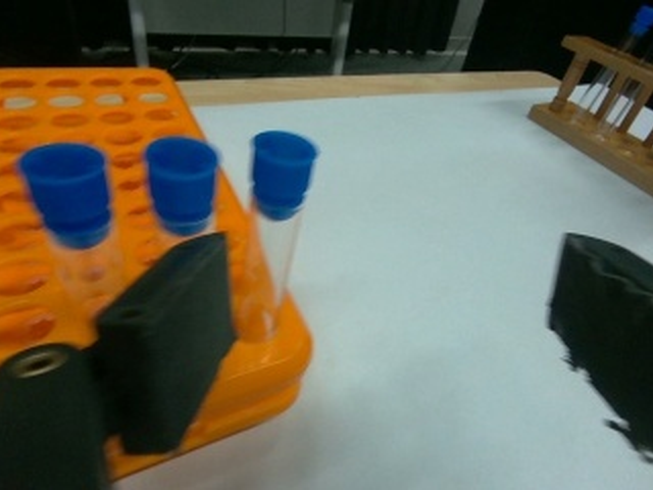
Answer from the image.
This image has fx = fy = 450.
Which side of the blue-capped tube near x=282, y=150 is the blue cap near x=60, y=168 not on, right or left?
right
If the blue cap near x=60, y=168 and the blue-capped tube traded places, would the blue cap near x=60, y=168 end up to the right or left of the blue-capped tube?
right
